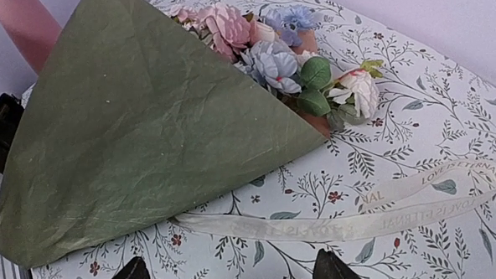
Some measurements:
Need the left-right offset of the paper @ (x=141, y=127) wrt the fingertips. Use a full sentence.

The left/right gap between the gripper fingers and the paper @ (x=141, y=127) measures 8 cm to the left.

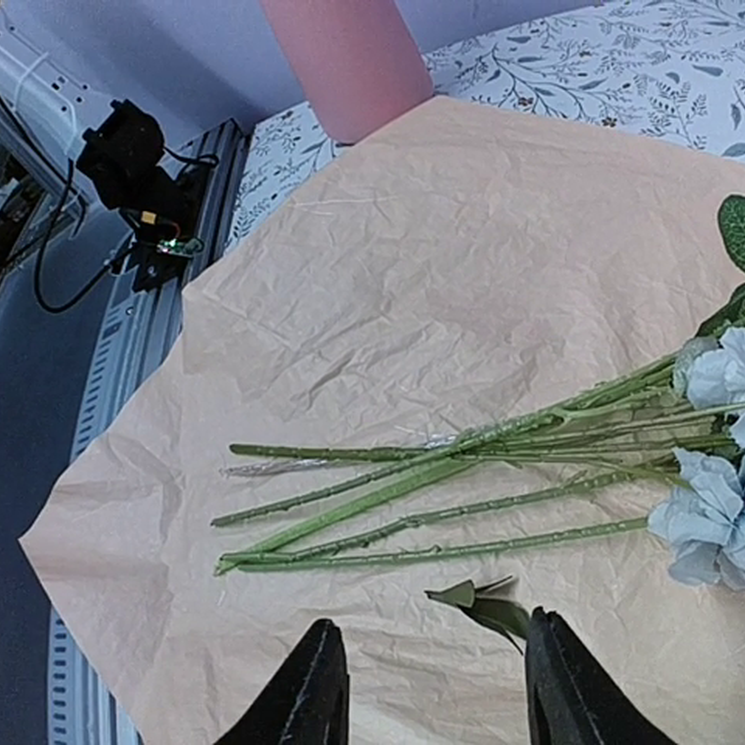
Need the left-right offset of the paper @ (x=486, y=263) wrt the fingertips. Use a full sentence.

The left/right gap between the gripper fingers and the paper @ (x=486, y=263) measures 4 cm to the right.

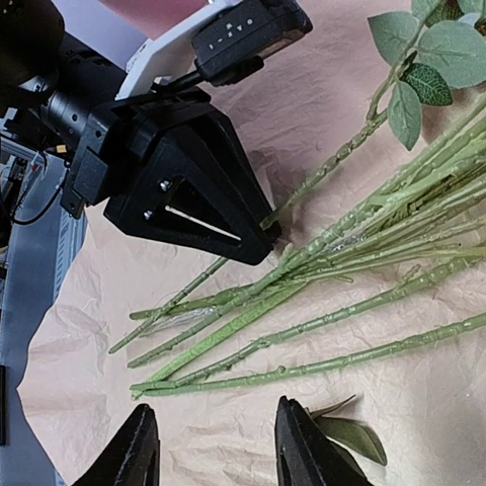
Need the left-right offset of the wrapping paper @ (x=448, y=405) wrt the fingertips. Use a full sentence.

The left/right gap between the gripper fingers and the wrapping paper @ (x=448, y=405) measures 9 cm to the right.

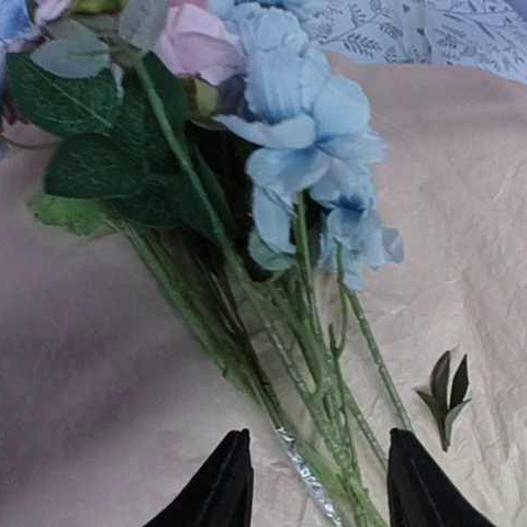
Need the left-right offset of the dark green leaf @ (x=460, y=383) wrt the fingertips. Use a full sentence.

The left/right gap between the gripper fingers and the dark green leaf @ (x=460, y=383) measures 8 cm to the right.

